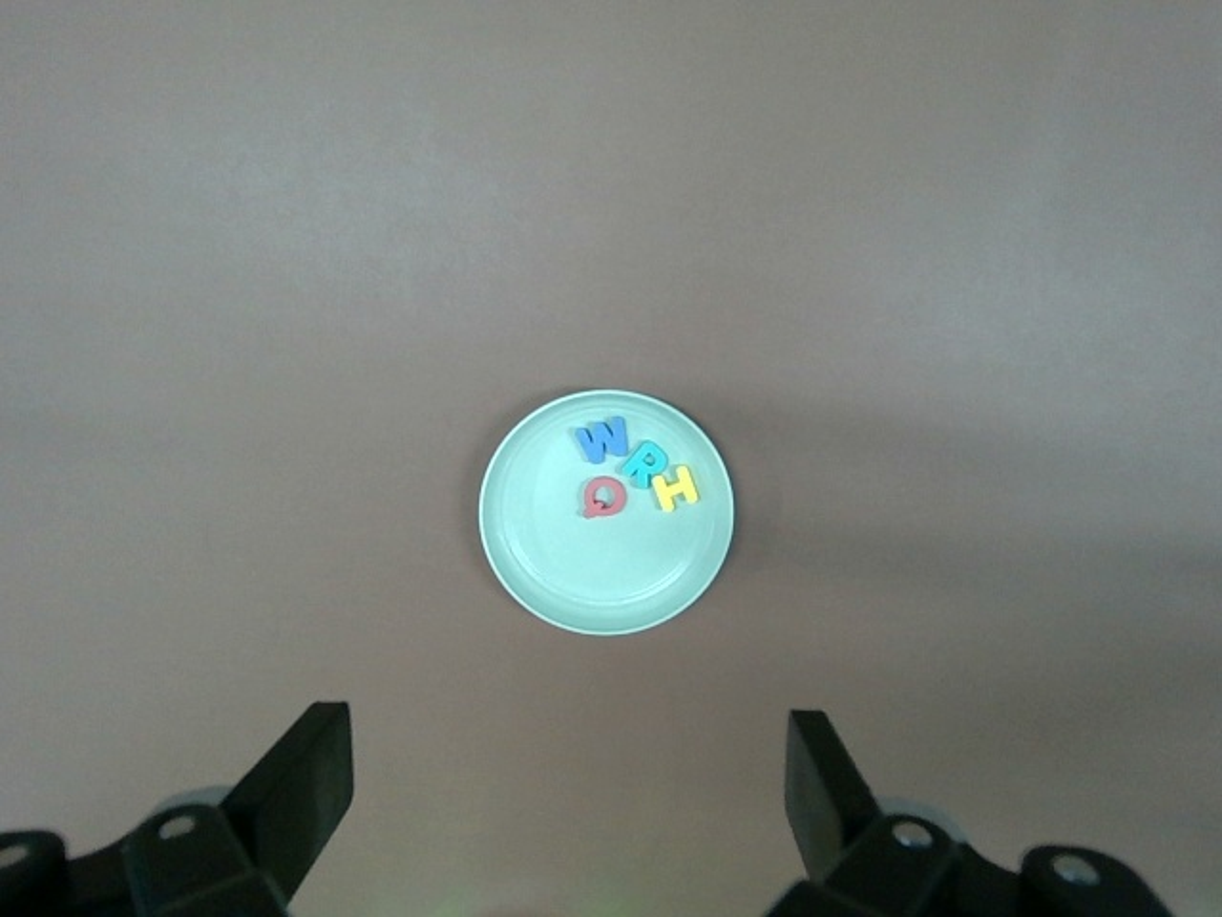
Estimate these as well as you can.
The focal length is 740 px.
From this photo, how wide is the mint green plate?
8 inches

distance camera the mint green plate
24 inches

